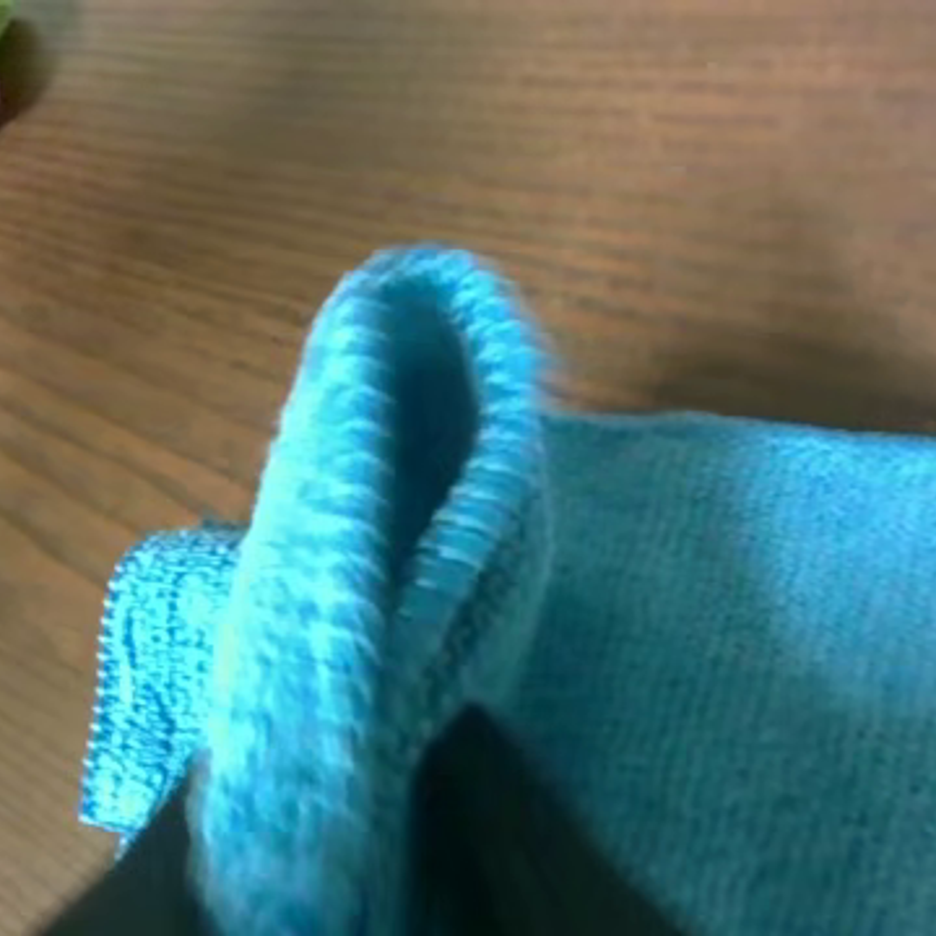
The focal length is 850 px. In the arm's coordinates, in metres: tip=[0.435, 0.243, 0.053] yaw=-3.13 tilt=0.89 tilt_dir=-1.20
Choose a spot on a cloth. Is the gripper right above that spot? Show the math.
Cloth: at (812, 638)
Spot straight below the gripper: (486, 787)
Offset right in the picture ≈ 0.052 m
Offset up in the picture ≈ 0.015 m
Picture right, in the arm's axes = (cos(yaw), sin(yaw)) = (cos(-3.13), sin(-3.13)) = (-1.000, -0.012)
Picture up, in the arm's axes = (-sin(yaw), cos(yaw)) = (0.012, -1.000)
Move = offset right × picture right + offset up × picture up = 0.052 × (-1.000, -0.012) + 0.015 × (0.012, -1.000) = (-0.052, -0.016) m
Target = tip + move = (0.435, 0.243) + (-0.052, -0.016) = (0.383, 0.227) m
Distance to move = √((-0.052)² + (-0.016)²) = 0.054 m
Lined up (within 0.02 m)? 0.054 ≥ 0.02, so no
